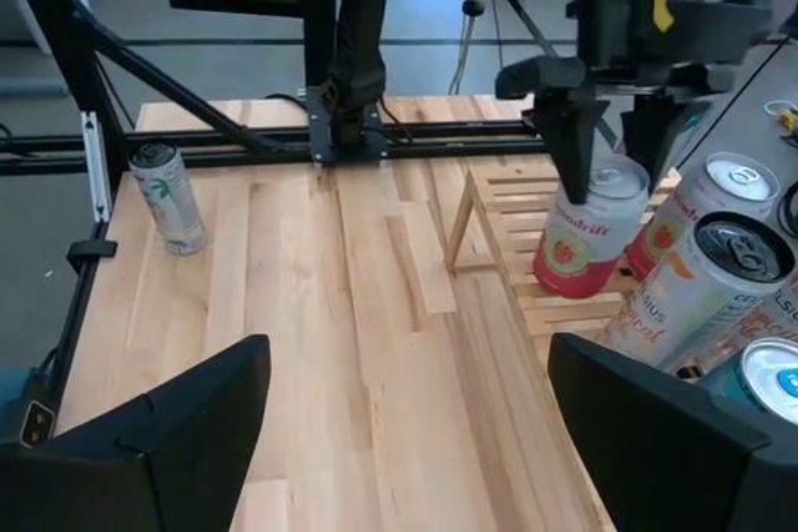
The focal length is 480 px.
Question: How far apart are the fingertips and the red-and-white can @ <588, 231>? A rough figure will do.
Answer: 304 mm

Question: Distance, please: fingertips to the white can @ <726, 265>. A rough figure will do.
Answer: 249 mm

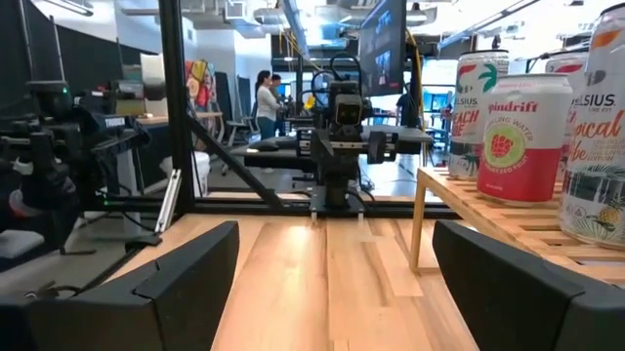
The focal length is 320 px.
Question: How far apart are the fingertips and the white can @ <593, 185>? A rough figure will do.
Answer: 210 mm

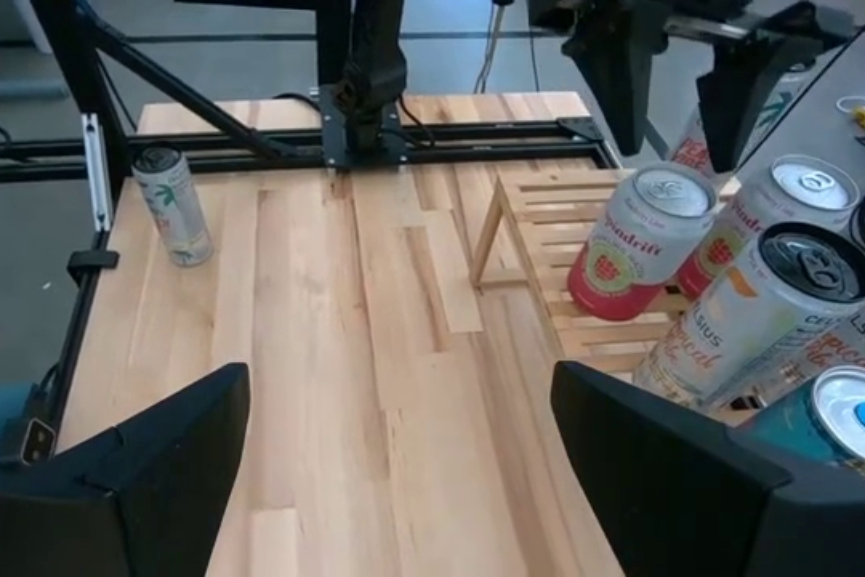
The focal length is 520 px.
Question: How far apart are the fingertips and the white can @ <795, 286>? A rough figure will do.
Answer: 254 mm

